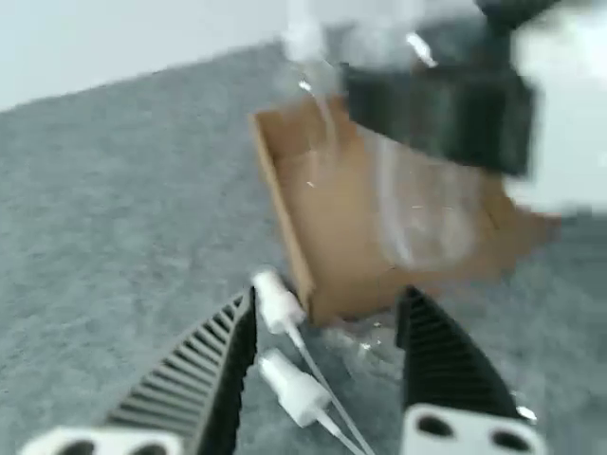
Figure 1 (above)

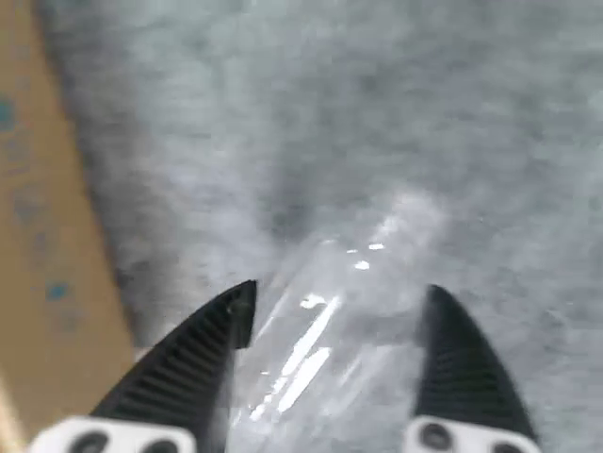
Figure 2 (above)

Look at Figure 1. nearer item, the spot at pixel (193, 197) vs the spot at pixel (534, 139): The spot at pixel (534, 139)
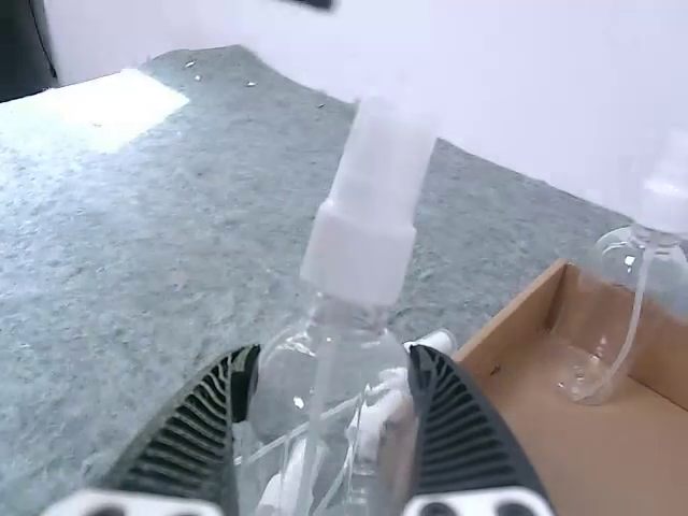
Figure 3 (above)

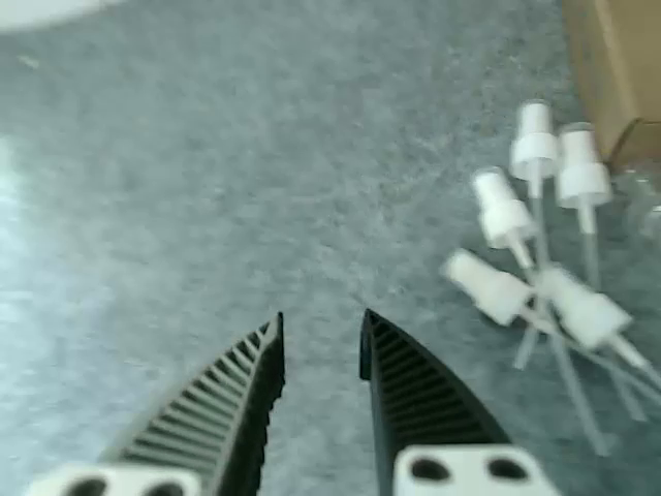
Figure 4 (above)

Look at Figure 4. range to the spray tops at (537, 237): 9.0 inches
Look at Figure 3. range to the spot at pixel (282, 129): 21.0 inches
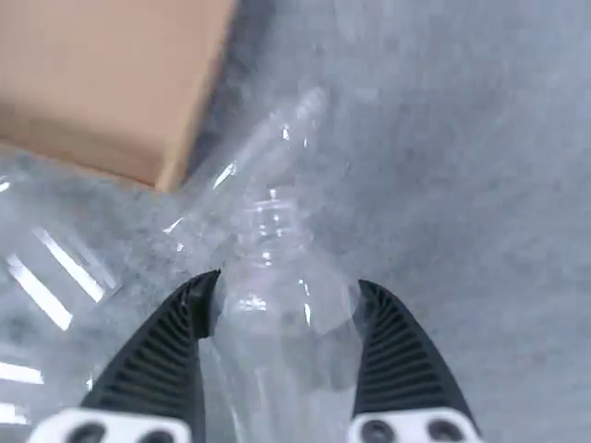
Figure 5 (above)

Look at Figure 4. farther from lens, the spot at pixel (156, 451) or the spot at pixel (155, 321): The spot at pixel (155, 321)
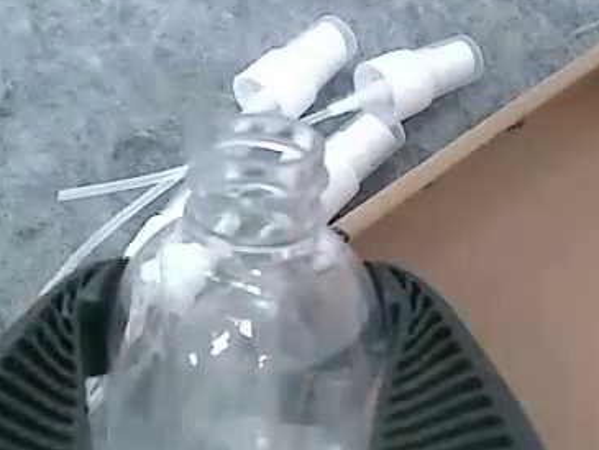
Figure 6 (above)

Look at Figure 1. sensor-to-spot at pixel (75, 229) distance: 12.8 inches
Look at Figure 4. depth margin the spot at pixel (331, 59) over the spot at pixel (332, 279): 1.5 inches
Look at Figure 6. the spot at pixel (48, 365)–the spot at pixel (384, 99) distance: 6.7 inches
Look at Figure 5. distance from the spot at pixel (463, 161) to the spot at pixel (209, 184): 6.2 inches
